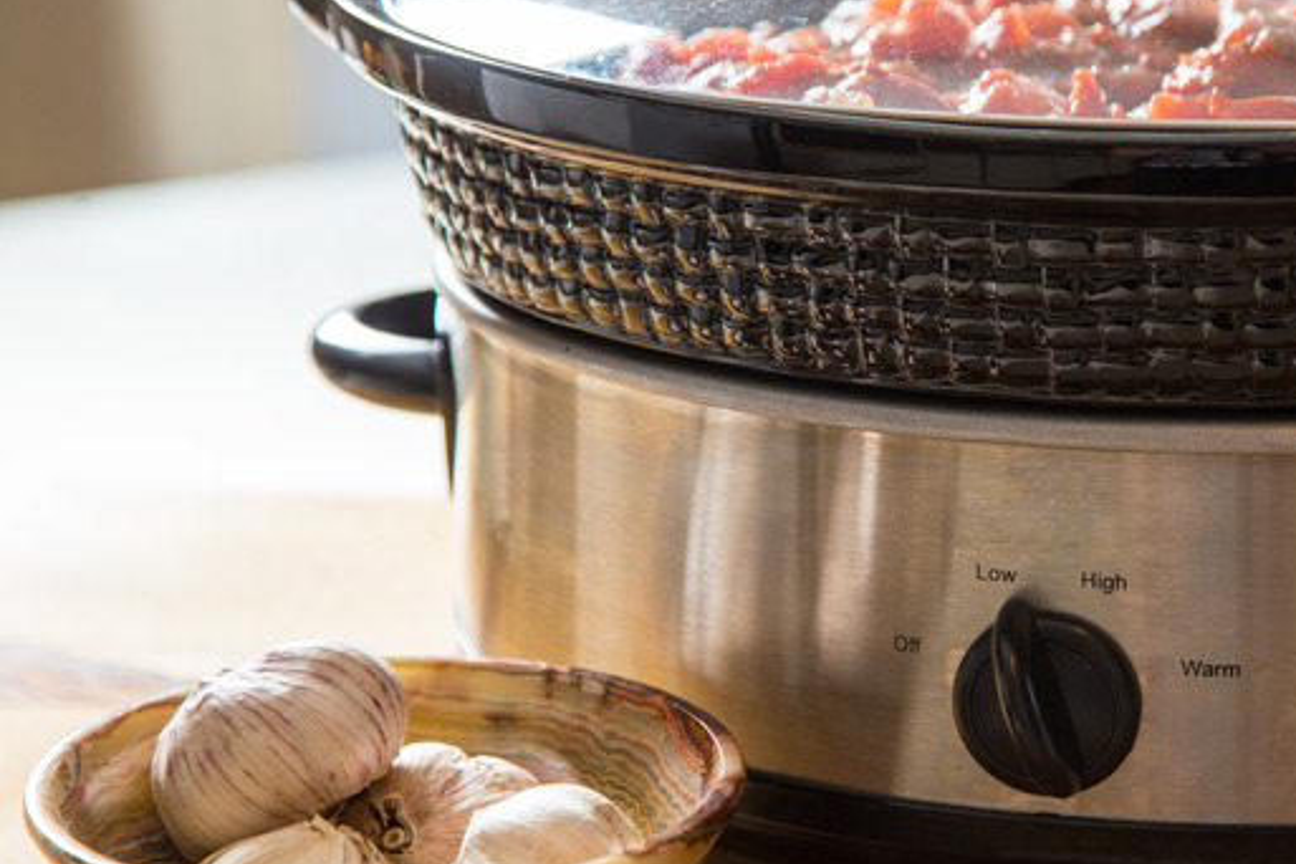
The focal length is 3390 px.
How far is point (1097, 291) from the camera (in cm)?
71.2
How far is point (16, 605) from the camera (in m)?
1.011
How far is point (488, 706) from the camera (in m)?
0.804
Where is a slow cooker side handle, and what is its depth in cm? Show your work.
Pixel: (387, 352)
Endpoints: (317, 327), (450, 377)
Size in pixels = √((450 − 317)² + (377 − 327)²) = 142 px
Actual size ≈ 3.8 cm
Depth = focal length × actual size / size in pixels = 3390 × 3.8 / 142 = 90.7 cm
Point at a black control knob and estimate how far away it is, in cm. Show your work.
Pixel: (1047, 701)
Endpoints: (991, 627), (1105, 776)
Size in pixels = √((1105 − 991)² + (776 − 627)²) = 188 px
Actual size ≈ 4.1 cm
Depth = focal length × actual size / size in pixels = 3390 × 4.1 / 188 = 73.9 cm
